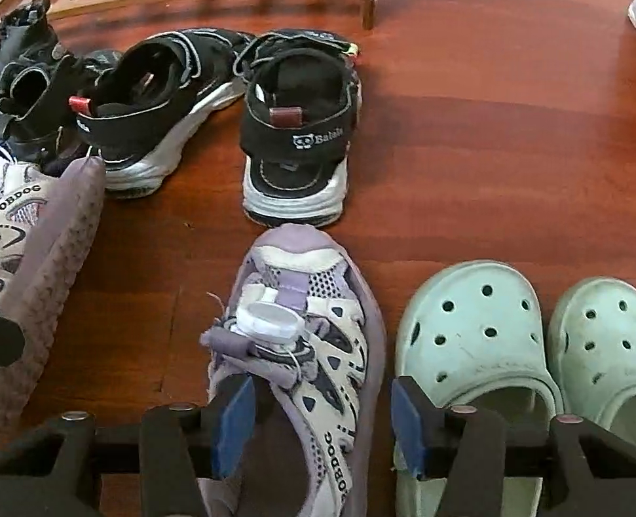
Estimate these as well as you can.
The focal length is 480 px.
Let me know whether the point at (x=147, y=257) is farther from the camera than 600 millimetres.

nope

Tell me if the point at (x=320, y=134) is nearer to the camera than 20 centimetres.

nope

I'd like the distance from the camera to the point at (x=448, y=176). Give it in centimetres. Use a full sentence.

From the viewpoint of this photo, the point at (x=448, y=176) is 34.3 centimetres away.

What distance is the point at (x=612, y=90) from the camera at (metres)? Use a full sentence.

Along the camera's viewing axis, the point at (x=612, y=90) is 0.407 metres out.

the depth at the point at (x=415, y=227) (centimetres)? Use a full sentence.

The distance from the camera to the point at (x=415, y=227) is 32.0 centimetres.

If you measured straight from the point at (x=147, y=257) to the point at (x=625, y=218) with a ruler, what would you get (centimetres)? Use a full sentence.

distance from the point at (x=147, y=257) to the point at (x=625, y=218) is roughly 35.5 centimetres

